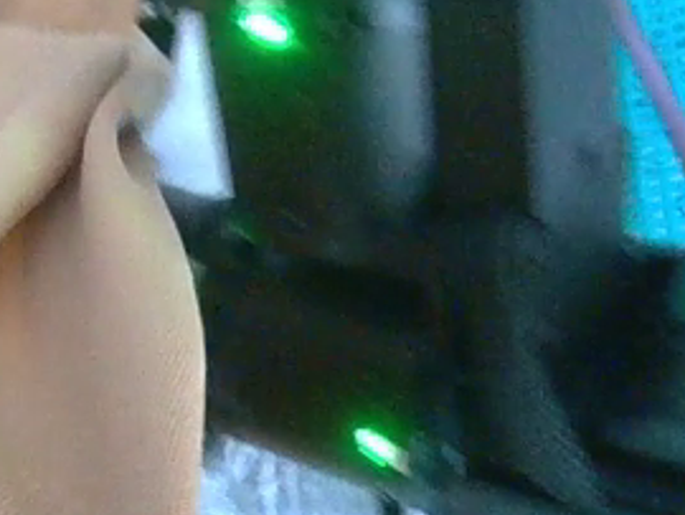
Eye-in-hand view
Camera distance of the spot at column 544, row 150 in centimetres? Digits only. Answer: 16.4
Camera distance of the spot at column 625, row 229 in centimetres? Digits only. Answer: 18.9
Camera distance of the spot at column 298, row 143 in centimetres? Digits only. Answer: 17.7
Camera distance of the spot at column 582, row 1 in centimetres? Digits only. Answer: 16.5
Camera distance of the spot at column 587, row 249 in centimetres? Digits only. Answer: 17.8
Camera distance of the spot at column 224, row 31 in centimetres? Digits only. Answer: 17.3
distance camera the spot at column 305, row 300
Report lengths in centimetres. Digits only. Answer: 20.2
Find the distance between the spot at column 587, row 249 and the spot at column 305, row 300. Report lengths in centimetres. Digits only. Answer: 5.5
